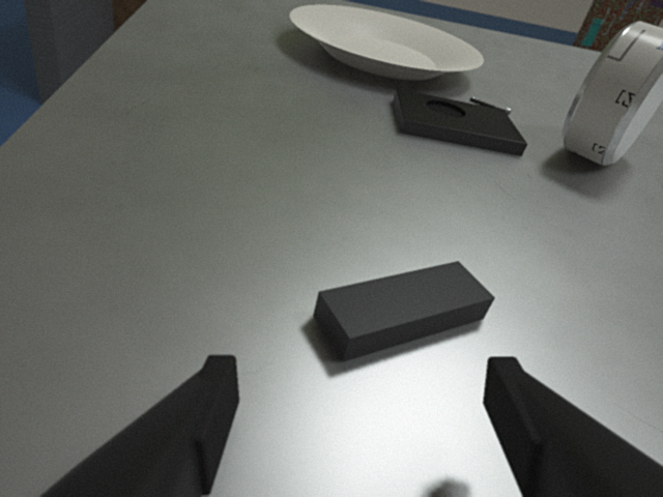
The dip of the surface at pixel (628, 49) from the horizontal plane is 43 degrees.
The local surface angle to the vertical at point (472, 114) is 90 degrees.
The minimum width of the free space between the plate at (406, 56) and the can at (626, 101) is 3.6 inches.
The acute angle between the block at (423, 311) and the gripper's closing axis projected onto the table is 29 degrees.
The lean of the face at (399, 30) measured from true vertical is 64 degrees.
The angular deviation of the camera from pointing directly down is 53 degrees.
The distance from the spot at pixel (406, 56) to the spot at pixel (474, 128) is 6.3 inches.
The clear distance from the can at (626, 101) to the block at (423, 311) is 6.8 inches.
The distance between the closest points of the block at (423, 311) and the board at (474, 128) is 5.6 inches.
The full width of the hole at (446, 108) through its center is 1.1 inches.
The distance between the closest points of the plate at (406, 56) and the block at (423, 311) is 8.5 inches.
